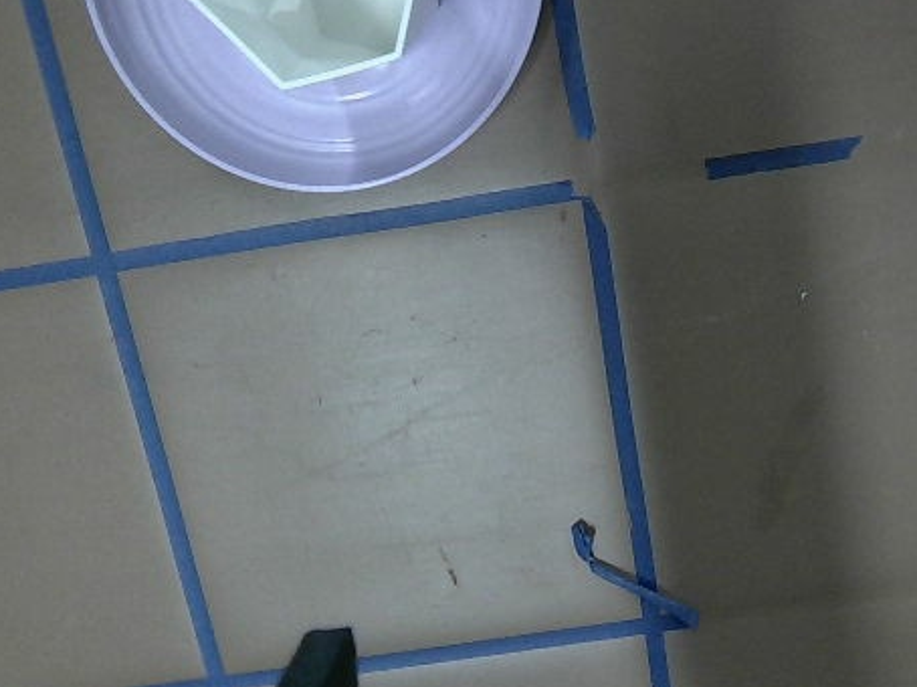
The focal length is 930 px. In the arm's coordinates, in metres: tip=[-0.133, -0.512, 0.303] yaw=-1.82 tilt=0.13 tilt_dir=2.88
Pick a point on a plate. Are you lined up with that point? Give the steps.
Plate: at (330, 146)
Where the gripper would land: (601, 270)
Offset right in the picture ≈ -0.125 m
Offset up in the picture ≈ 0.062 m
Picture right, in the arm's axes = (cos(yaw), sin(yaw)) = (cos(-1.82), sin(-1.82)) = (-0.247, -0.969)
Picture up, in the arm's axes = (-sin(yaw), cos(yaw)) = (0.969, -0.247)
Move = offset right * picture right + offset up * picture up = -0.125 * (-0.247, -0.969) + 0.062 * (0.969, -0.247) = (0.091, 0.106) m
Goal = tip + move = (-0.133, -0.512) + (0.091, 0.106) = (-0.042, -0.406) m
Distance to move = sqrt(0.091^2 + 0.106^2) = 0.140 m
Lined up (within 0.02 m)? 0.140 >= 0.02, so no
